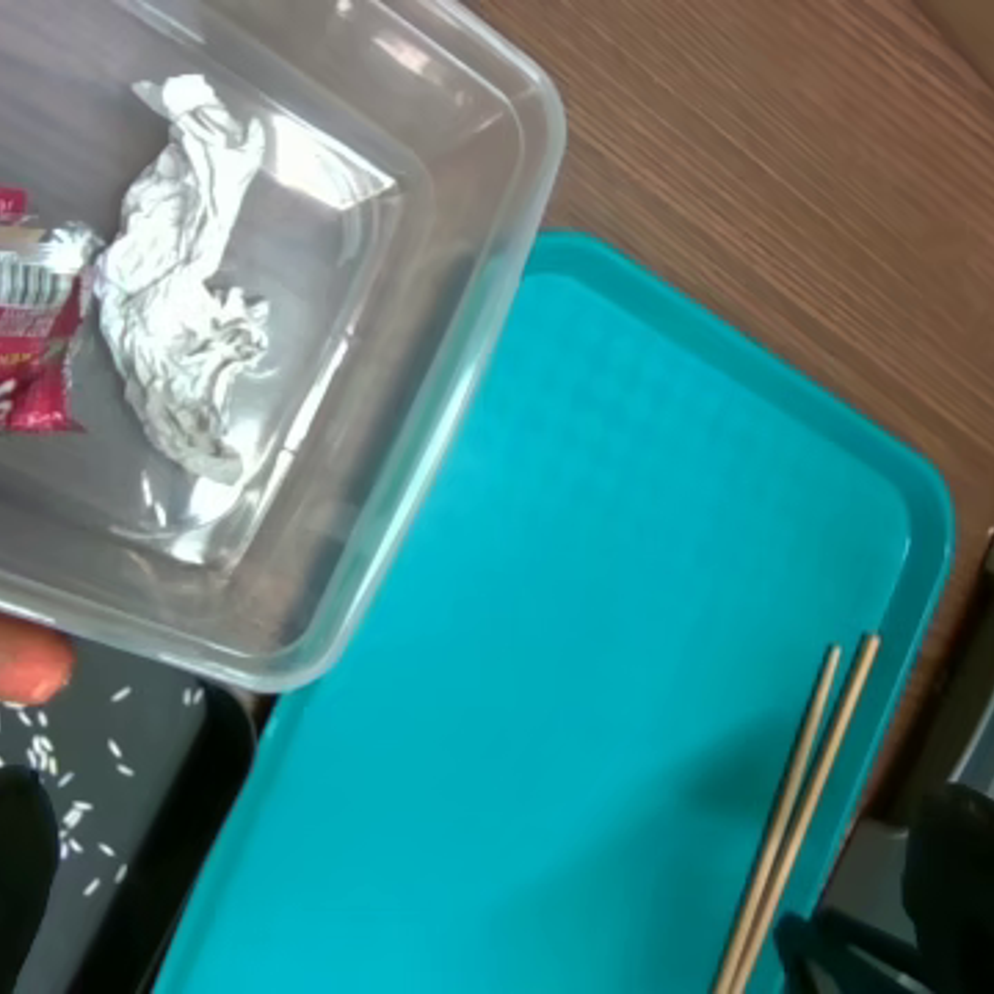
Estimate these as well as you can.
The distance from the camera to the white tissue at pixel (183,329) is 28.3 cm.
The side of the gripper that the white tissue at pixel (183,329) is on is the left.
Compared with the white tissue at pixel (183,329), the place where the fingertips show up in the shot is lower.
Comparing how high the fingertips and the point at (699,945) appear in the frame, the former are higher.
